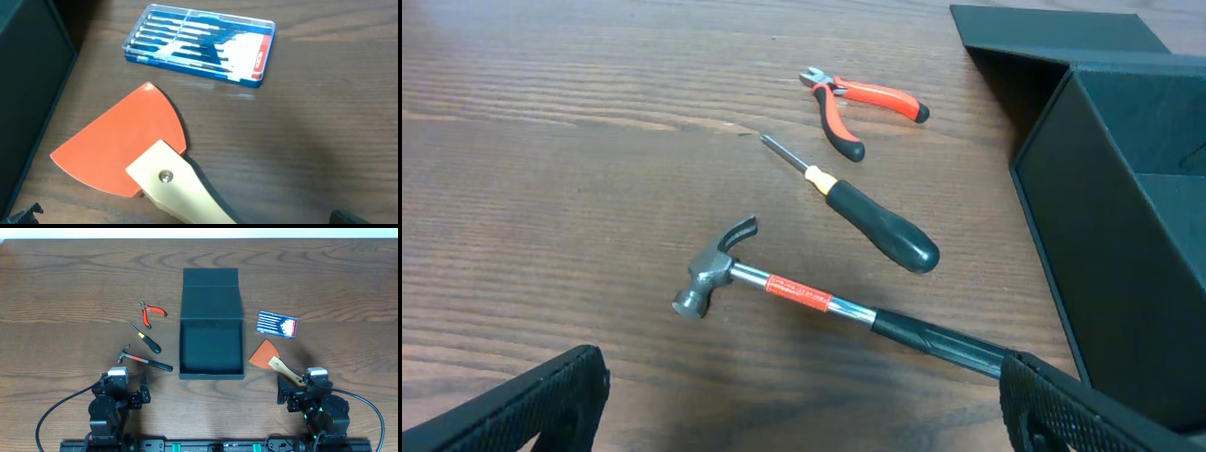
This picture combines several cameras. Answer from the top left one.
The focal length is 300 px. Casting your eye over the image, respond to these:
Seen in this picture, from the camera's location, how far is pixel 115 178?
0.20 meters

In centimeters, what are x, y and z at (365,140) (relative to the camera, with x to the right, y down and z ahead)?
(12.3, 2.1, 22.7)

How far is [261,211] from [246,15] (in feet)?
0.68

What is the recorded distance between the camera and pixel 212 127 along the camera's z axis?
9.35 inches

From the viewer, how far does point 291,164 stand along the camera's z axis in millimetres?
217

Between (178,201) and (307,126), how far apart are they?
11.7 cm

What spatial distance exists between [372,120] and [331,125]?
1.27 inches

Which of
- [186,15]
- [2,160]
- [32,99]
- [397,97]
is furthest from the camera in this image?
[186,15]

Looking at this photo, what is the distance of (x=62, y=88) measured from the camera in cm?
26.4

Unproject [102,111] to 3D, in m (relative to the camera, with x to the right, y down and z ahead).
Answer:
(-0.083, -0.001, 0.250)

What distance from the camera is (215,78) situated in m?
0.27

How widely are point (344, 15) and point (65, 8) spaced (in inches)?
11.90

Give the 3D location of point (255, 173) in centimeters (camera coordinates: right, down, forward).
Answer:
(3.9, 4.3, 21.4)

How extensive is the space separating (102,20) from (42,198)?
20.0 centimetres

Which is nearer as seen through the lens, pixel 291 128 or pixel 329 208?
pixel 329 208

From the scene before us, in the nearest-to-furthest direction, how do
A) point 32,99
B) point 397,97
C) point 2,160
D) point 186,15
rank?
point 2,160 < point 32,99 < point 397,97 < point 186,15

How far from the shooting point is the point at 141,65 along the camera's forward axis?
281mm

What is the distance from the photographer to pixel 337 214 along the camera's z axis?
0.304ft

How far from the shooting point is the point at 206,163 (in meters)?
0.22

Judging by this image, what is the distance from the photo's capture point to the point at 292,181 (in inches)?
8.25

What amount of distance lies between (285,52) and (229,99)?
76 mm

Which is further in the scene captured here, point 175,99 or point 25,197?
point 175,99

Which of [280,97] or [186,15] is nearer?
[280,97]
